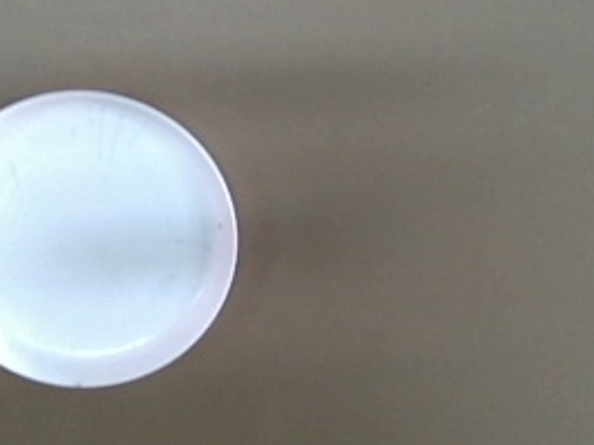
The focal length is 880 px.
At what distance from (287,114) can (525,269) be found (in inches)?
7.34

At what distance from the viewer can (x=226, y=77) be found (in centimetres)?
51.4

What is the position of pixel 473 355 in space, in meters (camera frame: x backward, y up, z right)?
(-0.594, -0.087, 0.114)

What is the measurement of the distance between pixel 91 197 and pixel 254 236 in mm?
103

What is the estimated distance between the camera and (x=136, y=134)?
1.672 ft

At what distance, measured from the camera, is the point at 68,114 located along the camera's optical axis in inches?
19.63

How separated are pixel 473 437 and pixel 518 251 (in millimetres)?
133

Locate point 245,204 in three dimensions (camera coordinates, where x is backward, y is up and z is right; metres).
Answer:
(-0.538, 0.011, -0.033)

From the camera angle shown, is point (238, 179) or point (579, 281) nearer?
point (238, 179)

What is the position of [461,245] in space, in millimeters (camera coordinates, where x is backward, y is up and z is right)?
(-570, -14, 103)

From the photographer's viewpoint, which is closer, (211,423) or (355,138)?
(355,138)

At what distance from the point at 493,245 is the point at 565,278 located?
0.182 ft

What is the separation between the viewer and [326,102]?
52.8cm

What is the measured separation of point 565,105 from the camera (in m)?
0.55

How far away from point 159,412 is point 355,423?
131 millimetres

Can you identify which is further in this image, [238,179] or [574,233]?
[574,233]

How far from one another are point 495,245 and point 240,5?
222 millimetres

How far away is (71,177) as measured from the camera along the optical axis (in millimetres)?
513

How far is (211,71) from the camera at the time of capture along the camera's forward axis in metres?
0.51

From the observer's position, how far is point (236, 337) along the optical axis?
1.847 feet

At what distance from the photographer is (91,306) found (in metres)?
0.54
